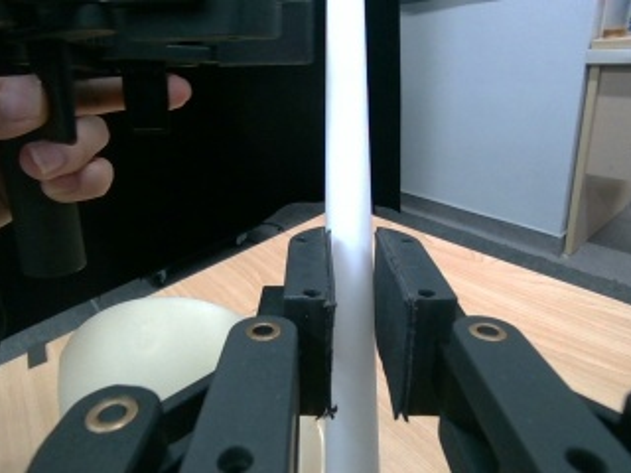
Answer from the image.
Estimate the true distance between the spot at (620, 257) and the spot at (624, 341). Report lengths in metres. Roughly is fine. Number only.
1.3
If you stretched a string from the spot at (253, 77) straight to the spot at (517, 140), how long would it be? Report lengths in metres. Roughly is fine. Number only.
1.0
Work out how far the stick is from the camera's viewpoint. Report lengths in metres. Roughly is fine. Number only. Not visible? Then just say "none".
0.1
